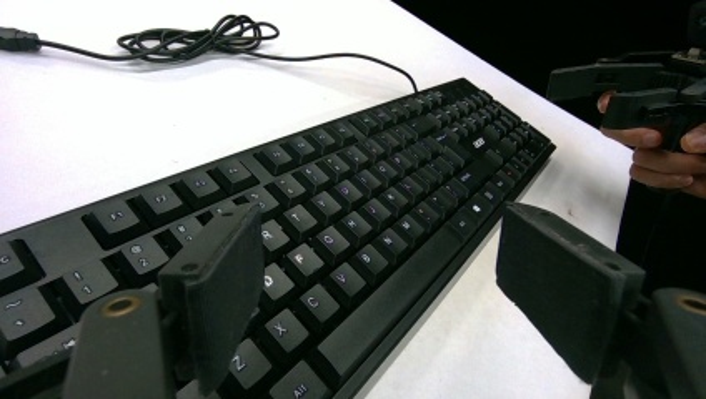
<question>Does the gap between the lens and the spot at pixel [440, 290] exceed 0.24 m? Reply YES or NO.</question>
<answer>NO.</answer>
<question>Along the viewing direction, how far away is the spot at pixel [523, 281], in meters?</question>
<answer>It's 0.088 m away.</answer>
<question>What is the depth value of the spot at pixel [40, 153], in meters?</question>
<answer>Maybe 0.178 m.</answer>
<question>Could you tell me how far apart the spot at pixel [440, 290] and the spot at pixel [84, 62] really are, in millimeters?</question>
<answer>approx 266 mm</answer>
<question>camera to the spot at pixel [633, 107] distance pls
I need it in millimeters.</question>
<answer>232 mm, roughly.</answer>
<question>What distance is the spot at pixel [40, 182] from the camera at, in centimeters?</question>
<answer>The depth is 16.8 cm.</answer>
